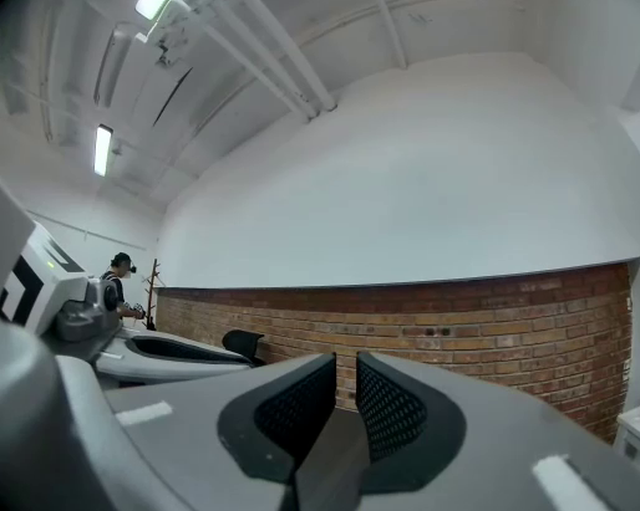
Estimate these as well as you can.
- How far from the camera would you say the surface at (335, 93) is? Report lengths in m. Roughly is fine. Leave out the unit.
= 1.3
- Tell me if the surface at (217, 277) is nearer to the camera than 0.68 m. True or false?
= False
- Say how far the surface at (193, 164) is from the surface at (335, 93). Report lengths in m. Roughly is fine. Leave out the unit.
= 2.2
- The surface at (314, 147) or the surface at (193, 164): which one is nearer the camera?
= surface at (314, 147)
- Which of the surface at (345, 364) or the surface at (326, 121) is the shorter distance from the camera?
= surface at (345, 364)
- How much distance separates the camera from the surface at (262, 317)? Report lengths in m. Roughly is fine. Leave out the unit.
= 1.3
